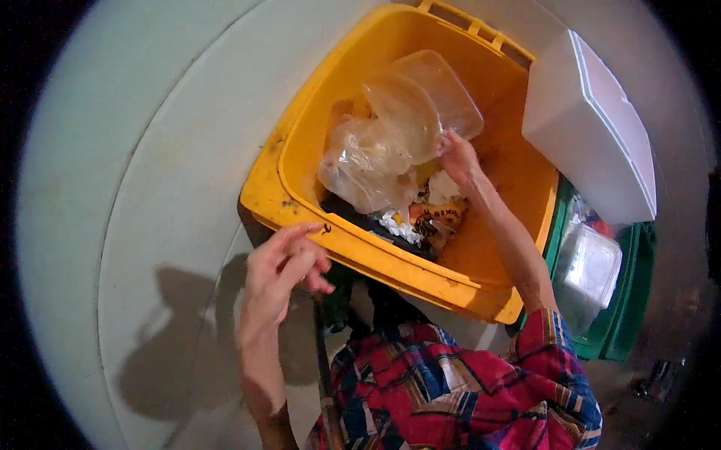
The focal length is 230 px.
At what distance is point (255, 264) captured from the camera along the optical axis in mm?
212

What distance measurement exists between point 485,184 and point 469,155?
61 millimetres

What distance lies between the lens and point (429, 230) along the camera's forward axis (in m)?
0.81

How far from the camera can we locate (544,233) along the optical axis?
38.8cm

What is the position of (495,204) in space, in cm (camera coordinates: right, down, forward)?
(21.4, -3.6, 35.6)

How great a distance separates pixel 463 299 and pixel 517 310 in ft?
0.44

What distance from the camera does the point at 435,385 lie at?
8.61 inches

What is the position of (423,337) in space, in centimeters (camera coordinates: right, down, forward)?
(11.5, 24.3, 45.6)

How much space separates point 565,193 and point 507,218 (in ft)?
0.81

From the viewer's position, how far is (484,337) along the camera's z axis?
1274 millimetres

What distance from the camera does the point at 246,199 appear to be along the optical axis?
1.141 feet

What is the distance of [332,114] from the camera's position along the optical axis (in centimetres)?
50.6

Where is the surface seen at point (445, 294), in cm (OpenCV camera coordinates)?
(12.5, 11.5, 36.3)

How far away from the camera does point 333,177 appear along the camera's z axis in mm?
597

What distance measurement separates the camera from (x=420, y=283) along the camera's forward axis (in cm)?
36.3
